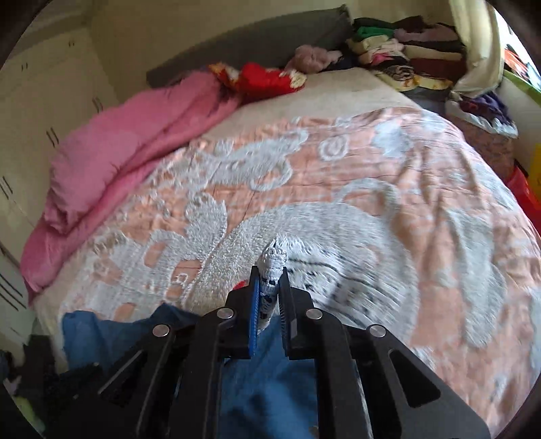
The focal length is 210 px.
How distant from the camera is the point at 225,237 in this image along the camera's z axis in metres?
0.293

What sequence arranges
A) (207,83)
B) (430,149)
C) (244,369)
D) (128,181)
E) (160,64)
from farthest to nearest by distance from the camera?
(160,64) > (207,83) > (128,181) > (430,149) > (244,369)

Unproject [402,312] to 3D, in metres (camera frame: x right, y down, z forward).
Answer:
(0.126, 0.085, 0.152)

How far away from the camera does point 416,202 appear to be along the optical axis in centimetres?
23.2

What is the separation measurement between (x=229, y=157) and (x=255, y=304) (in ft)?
1.437

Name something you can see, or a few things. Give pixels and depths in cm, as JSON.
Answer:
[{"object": "bedspread", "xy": [388, 162], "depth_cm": 30.6}, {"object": "pink quilt", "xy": [128, 152], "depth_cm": 48.7}]

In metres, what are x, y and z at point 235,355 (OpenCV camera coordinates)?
(-0.012, 0.049, 0.063)

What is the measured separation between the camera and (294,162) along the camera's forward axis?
0.368m

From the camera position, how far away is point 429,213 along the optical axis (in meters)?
0.211

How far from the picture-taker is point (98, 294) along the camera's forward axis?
291 mm

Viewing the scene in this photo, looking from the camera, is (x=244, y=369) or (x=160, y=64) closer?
(x=244, y=369)

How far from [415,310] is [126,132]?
730mm

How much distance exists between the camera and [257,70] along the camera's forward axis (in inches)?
34.32

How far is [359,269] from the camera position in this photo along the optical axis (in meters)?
0.203

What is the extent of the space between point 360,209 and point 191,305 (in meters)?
0.251

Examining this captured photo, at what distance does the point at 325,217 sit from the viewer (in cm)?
26.9

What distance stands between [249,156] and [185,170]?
0.572ft
